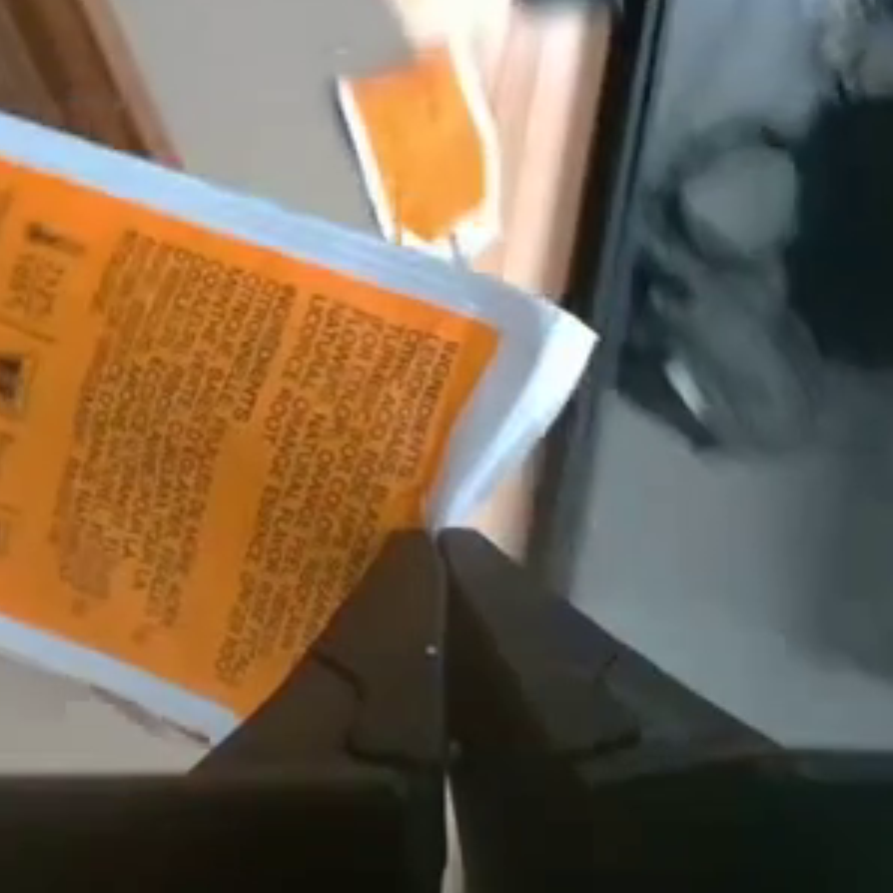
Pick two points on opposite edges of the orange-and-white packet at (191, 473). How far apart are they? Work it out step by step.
Actual span ~ 6.0 cm
Edge pixels: (115, 694), (284, 210)
Apparent span = sqrt((284 - 115)**2 + (694 - 210)**2) = 513 px
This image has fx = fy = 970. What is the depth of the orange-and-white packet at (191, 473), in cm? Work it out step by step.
Distance from the camera = focal length * actual span / apparent span = 970 * 6.0 / 513 = 11.3 cm
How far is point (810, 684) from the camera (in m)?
2.51
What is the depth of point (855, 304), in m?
2.09
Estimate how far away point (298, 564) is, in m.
0.11
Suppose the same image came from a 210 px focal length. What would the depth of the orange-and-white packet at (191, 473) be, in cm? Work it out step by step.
Distance from the camera = focal length * actual span / apparent span = 210 * 6.0 / 513 = 2.5 cm
